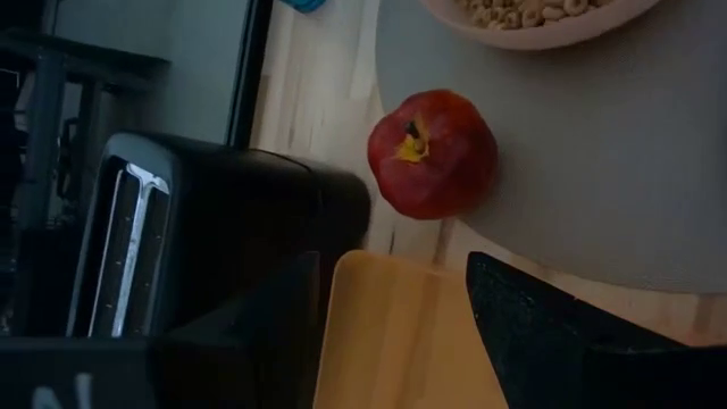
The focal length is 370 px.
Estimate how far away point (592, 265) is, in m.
0.21
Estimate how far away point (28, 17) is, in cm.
344.3
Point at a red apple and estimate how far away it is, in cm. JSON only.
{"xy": [433, 145], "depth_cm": 19.3}
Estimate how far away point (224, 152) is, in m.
0.23
